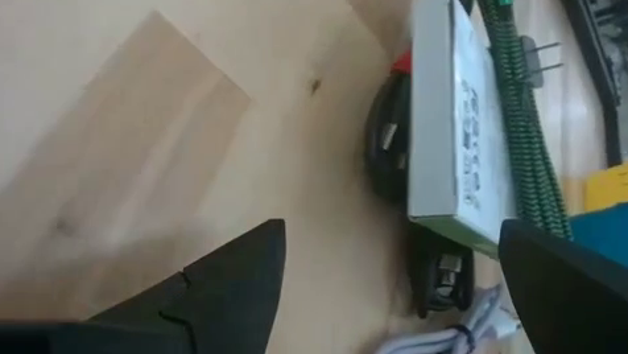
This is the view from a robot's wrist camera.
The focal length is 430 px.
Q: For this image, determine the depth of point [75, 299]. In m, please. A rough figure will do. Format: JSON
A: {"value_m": 0.10}
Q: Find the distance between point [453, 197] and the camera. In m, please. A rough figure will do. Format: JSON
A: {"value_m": 0.12}
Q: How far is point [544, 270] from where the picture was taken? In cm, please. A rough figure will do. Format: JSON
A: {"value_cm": 8}
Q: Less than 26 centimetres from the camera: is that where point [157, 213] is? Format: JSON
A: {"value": true}
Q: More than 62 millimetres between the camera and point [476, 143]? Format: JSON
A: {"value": true}
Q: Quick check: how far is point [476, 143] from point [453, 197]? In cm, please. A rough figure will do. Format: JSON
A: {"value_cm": 3}
